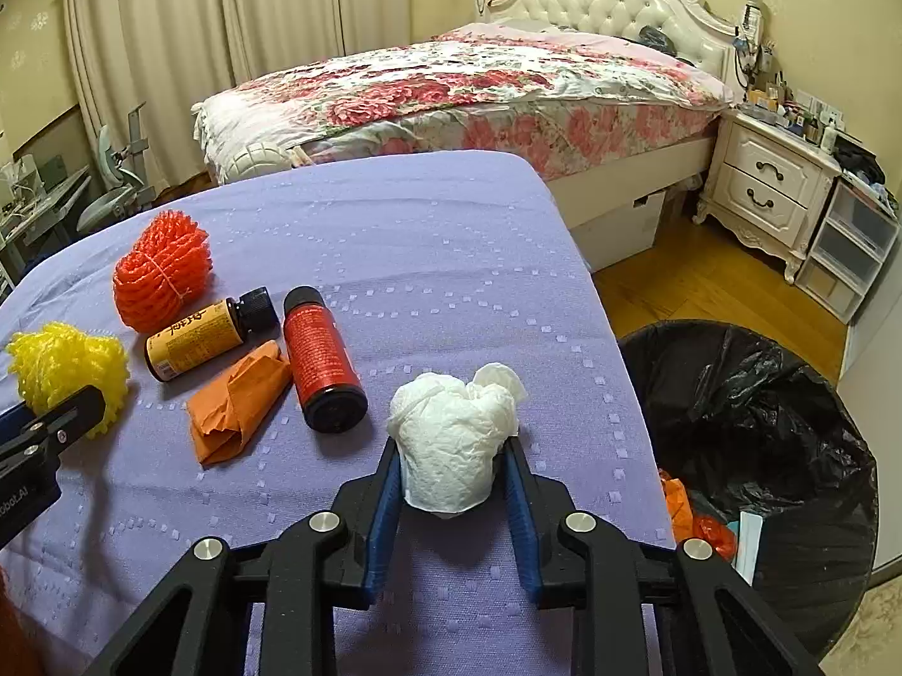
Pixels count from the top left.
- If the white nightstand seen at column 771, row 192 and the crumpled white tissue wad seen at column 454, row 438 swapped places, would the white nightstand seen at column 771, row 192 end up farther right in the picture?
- No
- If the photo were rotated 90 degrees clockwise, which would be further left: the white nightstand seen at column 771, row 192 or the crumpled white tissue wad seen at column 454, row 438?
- The crumpled white tissue wad
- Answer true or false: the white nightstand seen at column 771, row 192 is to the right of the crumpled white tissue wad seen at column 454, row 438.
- True
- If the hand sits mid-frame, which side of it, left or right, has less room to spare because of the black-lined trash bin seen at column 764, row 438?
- Right
